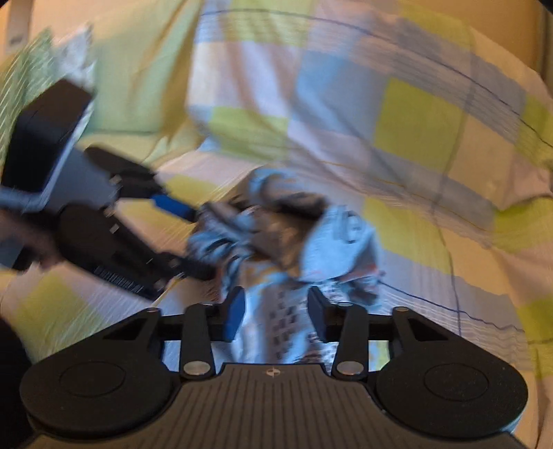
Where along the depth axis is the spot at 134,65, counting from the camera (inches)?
Measured from the camera, the spot at 134,65 is 20.1 inches away.
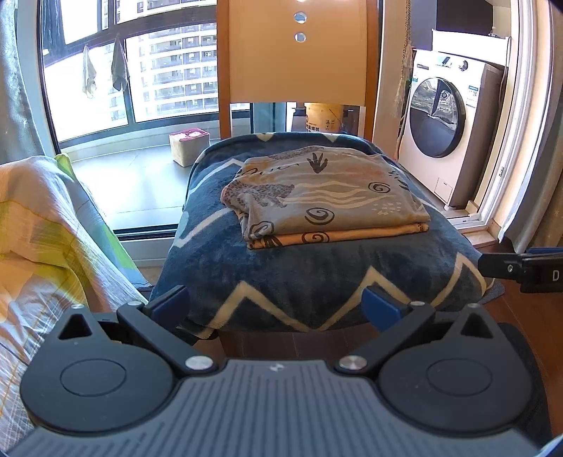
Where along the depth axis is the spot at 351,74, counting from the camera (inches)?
Measured from the camera, the spot at 351,74 is 20.7 inches away.
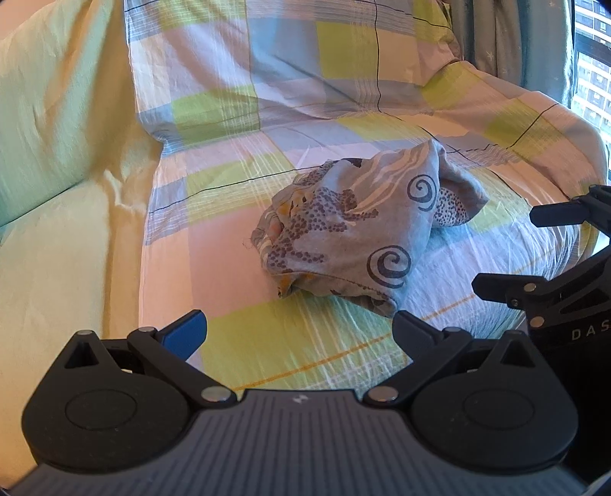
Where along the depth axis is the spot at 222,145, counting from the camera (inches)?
Measured from the camera, the spot at 222,145 is 20.7 inches away.
